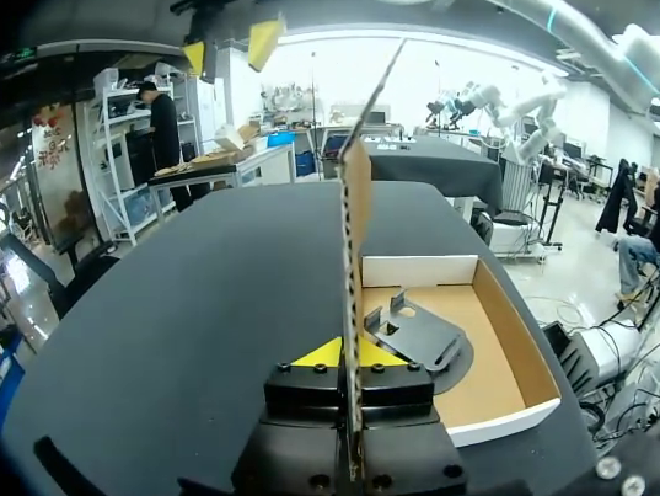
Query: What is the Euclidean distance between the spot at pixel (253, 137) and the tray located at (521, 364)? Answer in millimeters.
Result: It comes to 1739mm.
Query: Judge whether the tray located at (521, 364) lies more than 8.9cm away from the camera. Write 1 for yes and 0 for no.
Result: 1
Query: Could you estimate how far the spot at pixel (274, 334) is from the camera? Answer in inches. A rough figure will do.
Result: Close to 10in.
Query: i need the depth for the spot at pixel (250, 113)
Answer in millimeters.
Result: Close to 4291mm.
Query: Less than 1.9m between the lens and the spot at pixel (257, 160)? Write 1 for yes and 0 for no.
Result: 1
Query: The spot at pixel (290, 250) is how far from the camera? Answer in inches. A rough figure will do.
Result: 16in, roughly.
